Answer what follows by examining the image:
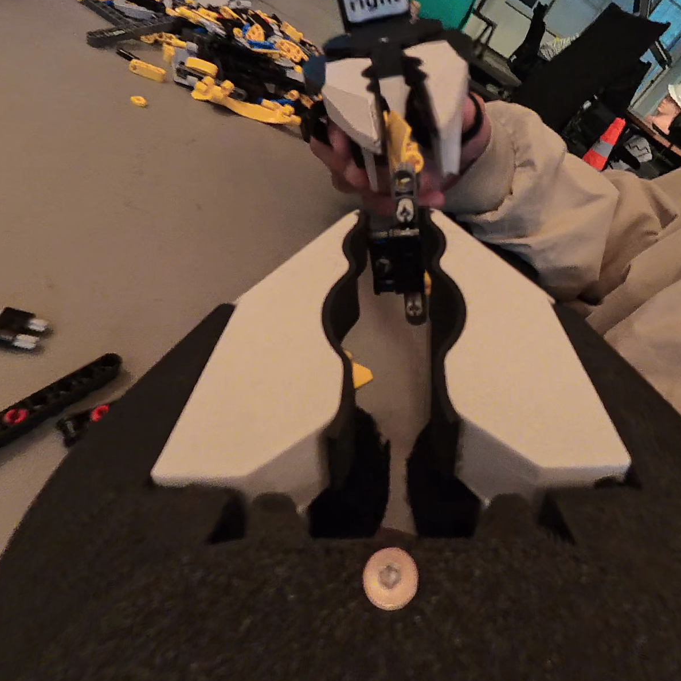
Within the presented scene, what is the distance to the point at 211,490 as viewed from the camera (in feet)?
0.229

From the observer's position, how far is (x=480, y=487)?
0.248ft

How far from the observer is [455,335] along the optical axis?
101 millimetres

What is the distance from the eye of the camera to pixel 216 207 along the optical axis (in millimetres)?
284

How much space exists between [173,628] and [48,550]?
0.022 meters

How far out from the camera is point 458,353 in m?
0.083

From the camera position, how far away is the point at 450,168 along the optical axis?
17.4cm

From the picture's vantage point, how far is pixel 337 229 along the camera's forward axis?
0.118 meters

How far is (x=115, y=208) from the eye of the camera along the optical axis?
24.9 centimetres

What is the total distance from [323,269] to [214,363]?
0.033 meters

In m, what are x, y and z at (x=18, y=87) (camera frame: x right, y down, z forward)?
(-0.186, -0.152, 0.276)

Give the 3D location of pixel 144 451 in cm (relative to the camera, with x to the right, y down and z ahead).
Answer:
(-2.7, 1.4, 7.5)

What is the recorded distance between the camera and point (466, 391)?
0.251 ft

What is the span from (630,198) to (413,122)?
0.279 m

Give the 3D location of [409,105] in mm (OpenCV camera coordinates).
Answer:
(36, -122, 216)
